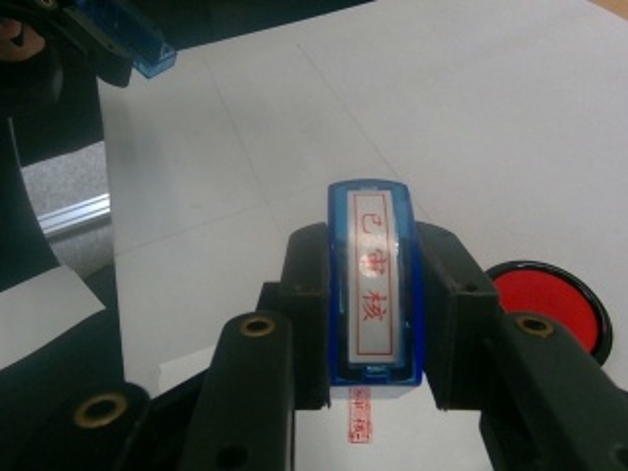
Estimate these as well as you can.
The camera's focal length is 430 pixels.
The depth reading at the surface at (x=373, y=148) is 324 mm.
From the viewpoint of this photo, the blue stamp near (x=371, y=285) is 89 mm away.
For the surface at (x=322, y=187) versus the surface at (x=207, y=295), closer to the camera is the surface at (x=207, y=295).
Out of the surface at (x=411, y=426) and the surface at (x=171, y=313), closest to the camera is the surface at (x=411, y=426).
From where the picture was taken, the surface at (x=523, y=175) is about 290 mm away.
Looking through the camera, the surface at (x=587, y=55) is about 369 mm away.
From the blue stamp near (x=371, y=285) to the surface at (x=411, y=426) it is 139 mm.
